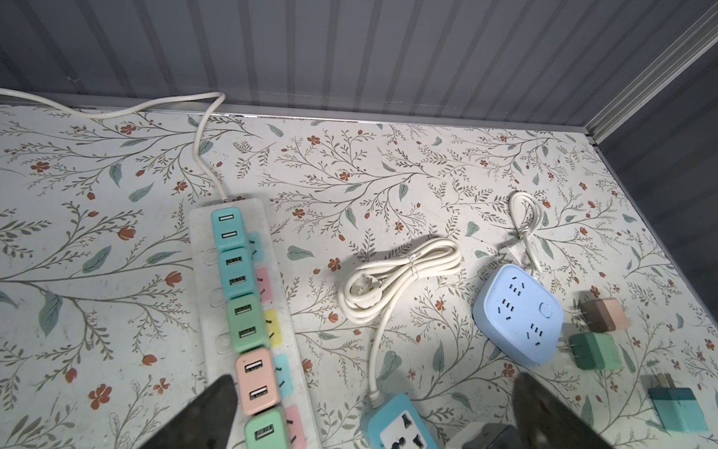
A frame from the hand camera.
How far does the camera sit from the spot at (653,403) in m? 0.341 metres.
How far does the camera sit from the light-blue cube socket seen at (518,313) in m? 0.333 metres.
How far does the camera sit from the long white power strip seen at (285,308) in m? 0.286 metres.
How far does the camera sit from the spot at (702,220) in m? 0.489 metres.
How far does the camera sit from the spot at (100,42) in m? 0.374 metres.
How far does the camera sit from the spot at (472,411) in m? 0.299 metres.
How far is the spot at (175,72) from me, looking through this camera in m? 0.418 metres.
